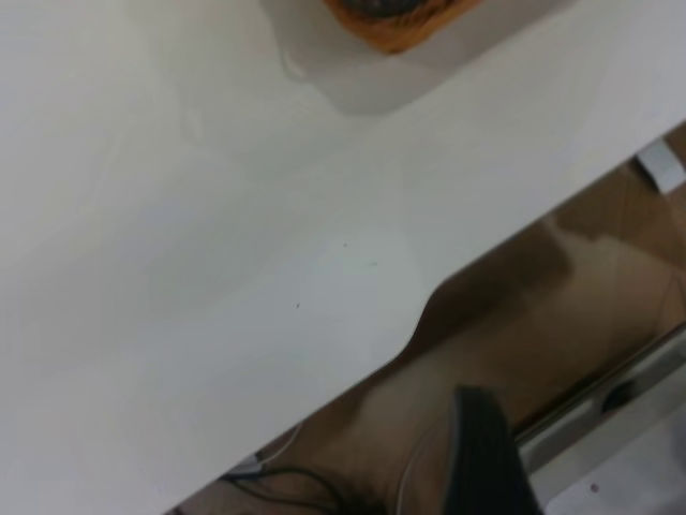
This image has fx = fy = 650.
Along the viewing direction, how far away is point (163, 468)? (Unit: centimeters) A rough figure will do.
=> 41
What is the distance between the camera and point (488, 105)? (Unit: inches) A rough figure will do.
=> 17
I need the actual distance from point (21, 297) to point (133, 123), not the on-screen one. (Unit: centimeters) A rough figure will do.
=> 14
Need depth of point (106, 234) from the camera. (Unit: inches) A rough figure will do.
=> 18
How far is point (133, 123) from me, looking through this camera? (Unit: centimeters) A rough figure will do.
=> 47
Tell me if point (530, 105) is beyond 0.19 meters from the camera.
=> yes
